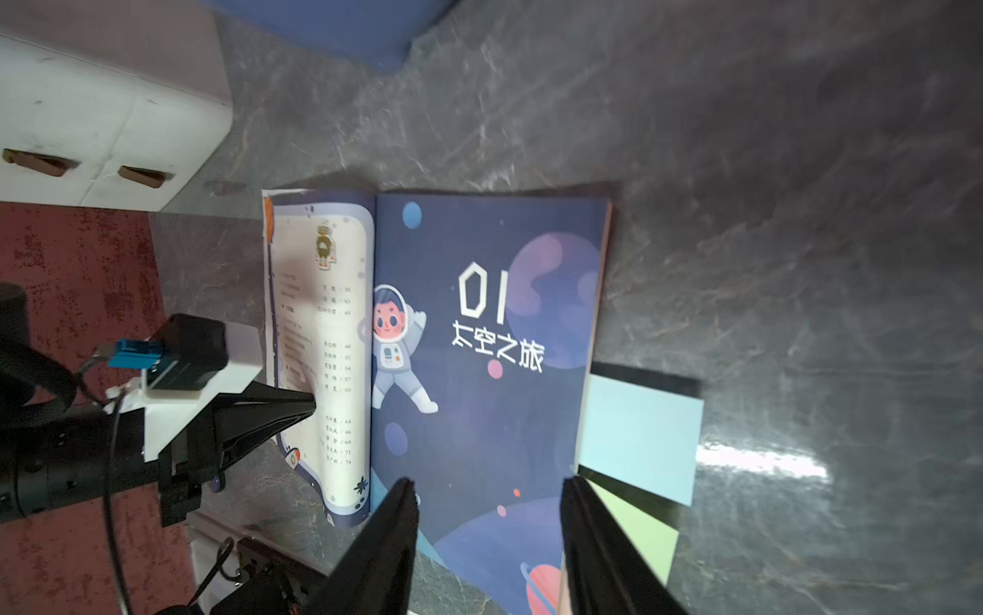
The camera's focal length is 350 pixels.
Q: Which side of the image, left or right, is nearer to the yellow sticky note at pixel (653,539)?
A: right
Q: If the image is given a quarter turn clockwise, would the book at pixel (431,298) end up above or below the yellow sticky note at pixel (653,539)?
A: above
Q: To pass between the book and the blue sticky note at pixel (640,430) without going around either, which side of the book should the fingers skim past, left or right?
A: right
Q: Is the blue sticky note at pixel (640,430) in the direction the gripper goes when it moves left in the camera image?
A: no
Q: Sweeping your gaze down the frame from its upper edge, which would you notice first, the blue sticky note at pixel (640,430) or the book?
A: the book
